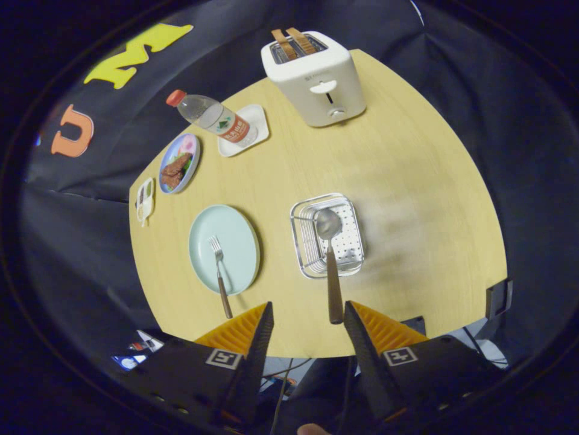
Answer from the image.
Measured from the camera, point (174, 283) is 47.6cm away.
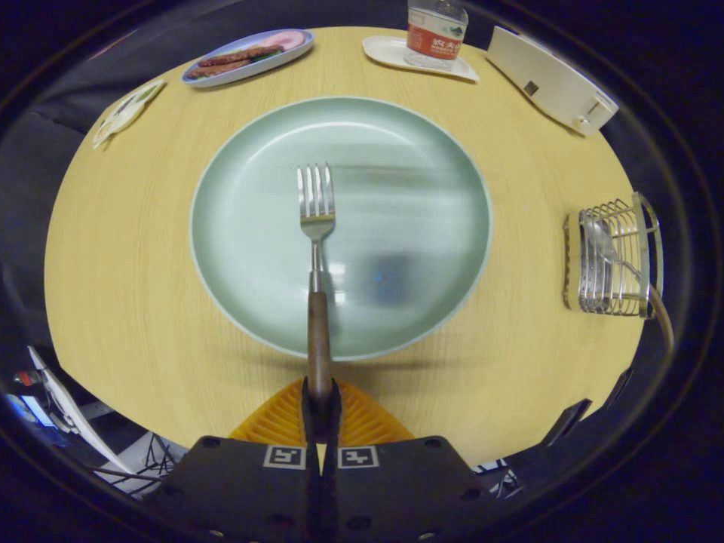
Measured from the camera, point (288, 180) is 15.7cm away.
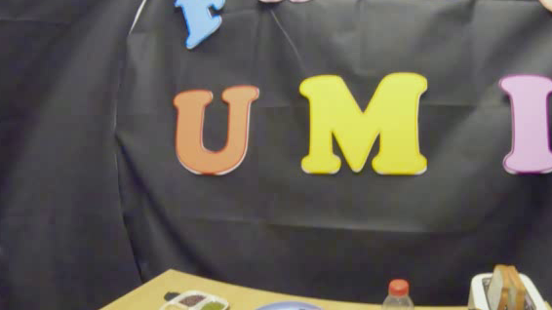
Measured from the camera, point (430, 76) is 74.9cm away.
